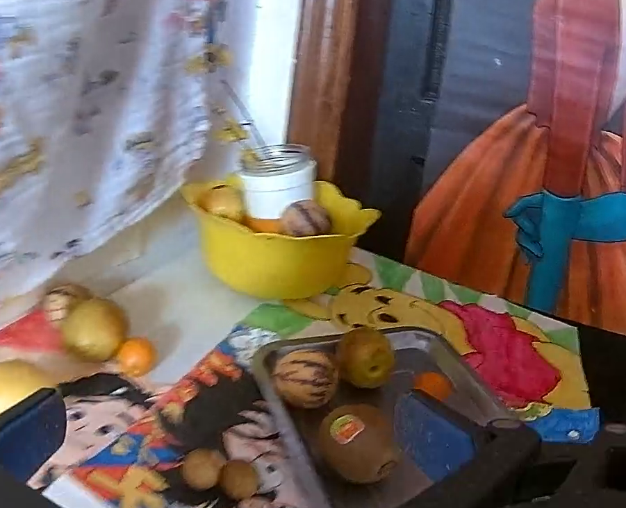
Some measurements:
[request] am i right that the spot at (419, 241) is further from camera than the spot at (349, 139)
1. Yes
2. No
[reply] 1
[request] am i right that the spot at (155, 350) is further from camera than the spot at (240, 320)
1. No
2. Yes
[reply] 1
[request] am i right that the spot at (71, 20) is further from camera than the spot at (492, 192)
1. Yes
2. No
[reply] 2
[request] Need depth of the spot at (539, 339) from the camera.
1. 0.150 meters
2. 0.298 meters
3. 0.594 meters
[reply] 3
